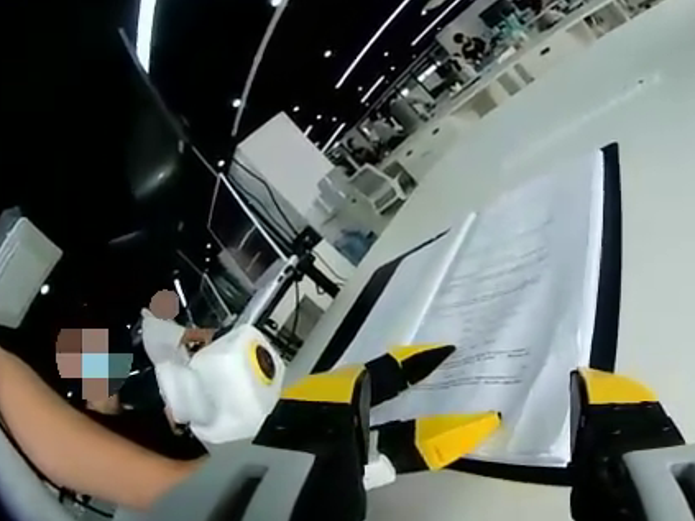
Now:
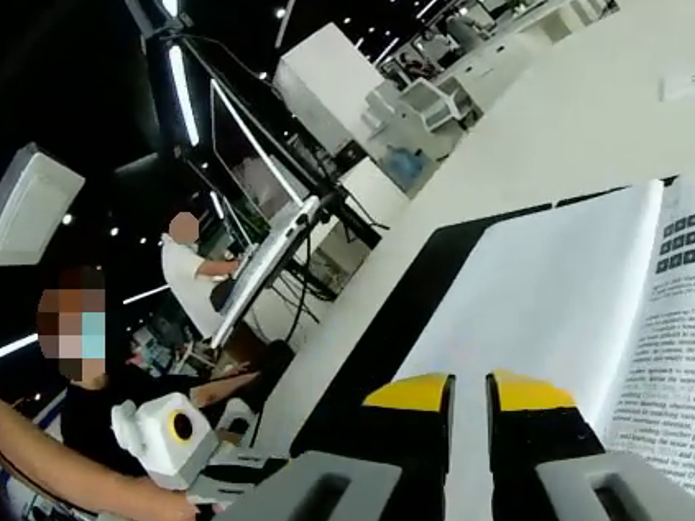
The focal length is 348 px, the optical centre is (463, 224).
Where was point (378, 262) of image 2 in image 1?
[336, 305]
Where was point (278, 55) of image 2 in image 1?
[234, 143]
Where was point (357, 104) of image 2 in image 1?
[310, 191]
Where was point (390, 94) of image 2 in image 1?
[340, 180]
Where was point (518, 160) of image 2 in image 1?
[423, 220]
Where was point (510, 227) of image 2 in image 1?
[409, 261]
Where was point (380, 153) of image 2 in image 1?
[334, 237]
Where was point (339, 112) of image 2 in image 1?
[293, 199]
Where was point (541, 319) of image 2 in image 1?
[416, 284]
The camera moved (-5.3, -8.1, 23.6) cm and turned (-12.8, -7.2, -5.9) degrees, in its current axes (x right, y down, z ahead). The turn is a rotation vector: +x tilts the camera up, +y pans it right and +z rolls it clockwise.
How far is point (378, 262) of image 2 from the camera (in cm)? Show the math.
Match in image 1: (336, 305)
Lens distortion: too large to triangulate
Depth ≈ 50.9 cm
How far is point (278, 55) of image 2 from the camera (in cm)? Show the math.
Match in image 1: (234, 143)
Lens distortion: too large to triangulate
Depth ≈ 394.5 cm
